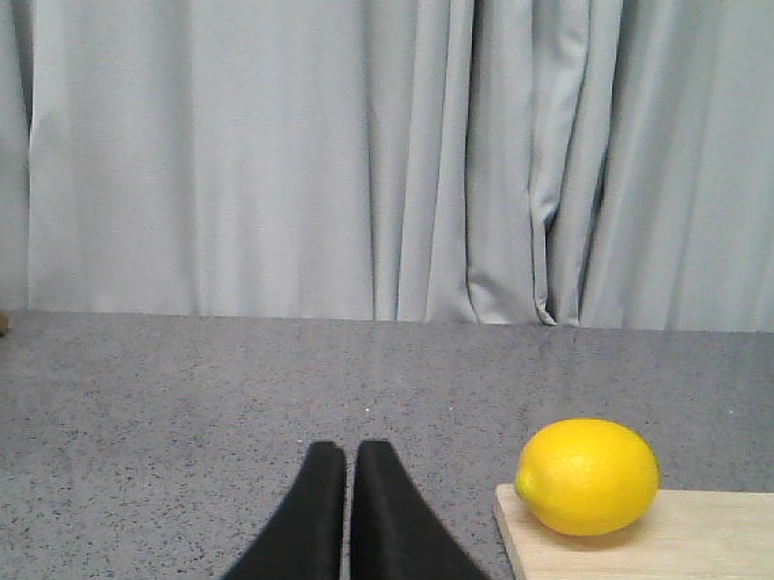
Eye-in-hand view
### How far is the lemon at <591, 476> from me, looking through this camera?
37.2 cm

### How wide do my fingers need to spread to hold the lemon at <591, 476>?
8.2 cm

